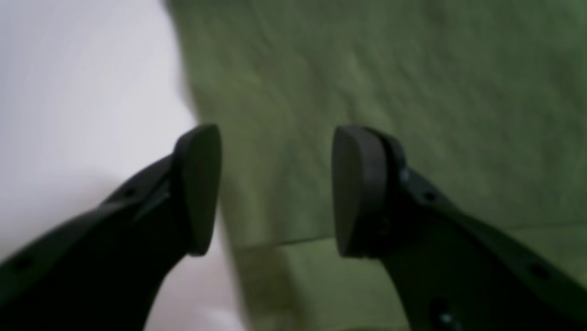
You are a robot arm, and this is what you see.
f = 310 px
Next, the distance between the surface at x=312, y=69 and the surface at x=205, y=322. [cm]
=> 16.4
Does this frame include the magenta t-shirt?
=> No.
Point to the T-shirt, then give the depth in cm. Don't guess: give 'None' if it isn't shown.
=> x=422, y=76, 18.1 centimetres
